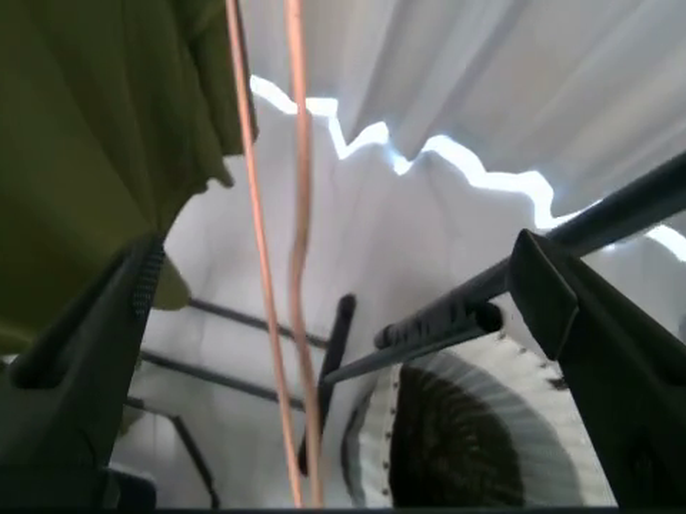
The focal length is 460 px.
> What's the z-distance of the surface at [63, 32] from the camera?
[A] 27.5 cm [B] 55.9 cm
A
> need distance the surface at [410, 224] to the surface at [408, 22]
[A] 69.5 cm [B] 48.2 cm [C] 23.2 cm [D] 33.5 cm
B
> Let me know whether the surface at [410, 224] is farther from the camera than 83 cm.
[A] No [B] Yes
B
> Is the camera more than 70 cm away from the surface at [408, 22]?
[A] No [B] Yes
B
> Could you work out the distance between the surface at [486, 223] and the surface at [219, 63]?
[A] 46.0 cm [B] 32.7 cm [C] 64.9 cm [D] 91.4 cm
D
> Compared with the surface at [486, 223], is the surface at [219, 63] closer to the camera?
[A] No [B] Yes
B
> Find the distance between the surface at [262, 57] and the surface at [615, 386].
[A] 116.1 cm [B] 236.4 cm
A
> Which object, the surface at [262, 57] or the surface at [615, 386], has more distance to the camera?
[A] the surface at [615, 386] [B] the surface at [262, 57]
B
